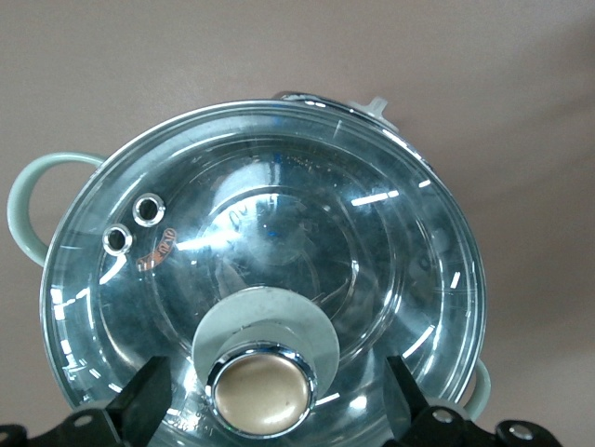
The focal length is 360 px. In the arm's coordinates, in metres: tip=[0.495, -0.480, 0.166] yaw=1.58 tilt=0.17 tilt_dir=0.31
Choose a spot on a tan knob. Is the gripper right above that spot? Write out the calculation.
Tan knob: at (260, 396)
Spot straight below the gripper: (277, 363)
Gap right in the image ≈ -0.006 m
Gap up in the image ≈ 0.001 m
Image right, in the arm's axes = (cos(yaw), sin(yaw)) = (cos(1.58), sin(1.58)) = (-0.009, 1.000)
Image up, in the arm's axes = (-sin(yaw), cos(yaw)) = (-1.000, -0.009)
Move = gap right × image right + gap up × image up = -0.006 × (-0.009, 1.000) + 0.001 × (-1.000, -0.009) = (-0.001, -0.006) m
New position = tip + move = (0.495, -0.480) + (-0.001, -0.006) = (0.494, -0.486) m
Distance to move = √((-0.001)² + (-0.006)²) = 0.006 m
Lined up (within 0.02 m)? 0.006 < 0.02, so yes
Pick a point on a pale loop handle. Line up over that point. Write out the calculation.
Pale loop handle: at (19, 207)
Spot straight below the gripper: (277, 363)
Gap right in the image ≈ -0.130 m
Gap up in the image ≈ 0.068 m
Image right, in the arm's axes = (cos(yaw), sin(yaw)) = (cos(1.58), sin(1.58)) = (-0.009, 1.000)
Image up, in the arm's axes = (-sin(yaw), cos(yaw)) = (-1.000, -0.009)
Move = gap right × image right + gap up × image up = -0.130 × (-0.009, 1.000) + 0.068 × (-1.000, -0.009) = (-0.067, -0.131) m
New position = tip + move = (0.495, -0.480) + (-0.067, -0.131) = (0.428, -0.611) m
Distance to move = √((-0.067)² + (-0.131)²) = 0.147 m
Lined up already (within 0.02 m)? 0.147 ≥ 0.02, so no
